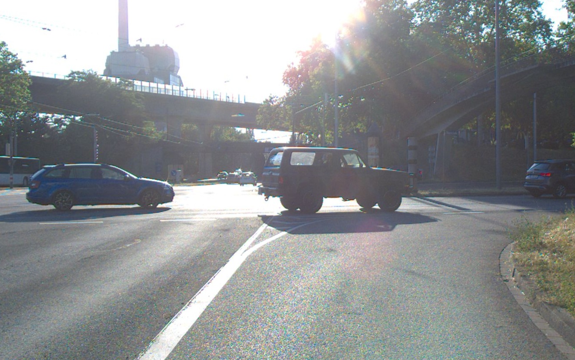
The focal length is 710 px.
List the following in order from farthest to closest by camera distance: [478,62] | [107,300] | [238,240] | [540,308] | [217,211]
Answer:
1. [478,62]
2. [217,211]
3. [238,240]
4. [107,300]
5. [540,308]

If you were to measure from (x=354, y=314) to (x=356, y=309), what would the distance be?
262mm

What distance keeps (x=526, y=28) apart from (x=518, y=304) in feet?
232

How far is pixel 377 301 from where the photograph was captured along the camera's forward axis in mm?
8030

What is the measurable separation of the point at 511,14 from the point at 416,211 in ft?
177

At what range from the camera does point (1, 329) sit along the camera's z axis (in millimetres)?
6893

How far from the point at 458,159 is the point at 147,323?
7013 centimetres

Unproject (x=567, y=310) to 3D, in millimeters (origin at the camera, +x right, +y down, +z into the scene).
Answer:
(2791, 1240, 6966)

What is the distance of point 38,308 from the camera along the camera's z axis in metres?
7.81

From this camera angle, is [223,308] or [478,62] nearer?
[223,308]

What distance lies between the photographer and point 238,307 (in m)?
7.74

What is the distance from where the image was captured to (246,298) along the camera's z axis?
321 inches

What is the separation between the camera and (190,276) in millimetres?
9848

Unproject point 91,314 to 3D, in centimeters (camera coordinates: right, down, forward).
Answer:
(-200, 131, 753)

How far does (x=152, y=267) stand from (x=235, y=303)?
10.9ft

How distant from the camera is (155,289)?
8.86 metres

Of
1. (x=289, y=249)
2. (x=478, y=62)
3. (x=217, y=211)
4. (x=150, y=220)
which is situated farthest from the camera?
(x=478, y=62)

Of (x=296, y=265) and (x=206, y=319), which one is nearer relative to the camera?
(x=206, y=319)

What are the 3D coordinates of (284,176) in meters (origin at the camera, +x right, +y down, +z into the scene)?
(-0.09, -0.09, 21.52)

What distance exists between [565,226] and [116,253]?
8.88 meters

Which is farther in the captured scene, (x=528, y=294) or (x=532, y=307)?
(x=528, y=294)

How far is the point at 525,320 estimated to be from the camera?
706 centimetres

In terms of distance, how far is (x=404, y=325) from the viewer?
665 centimetres
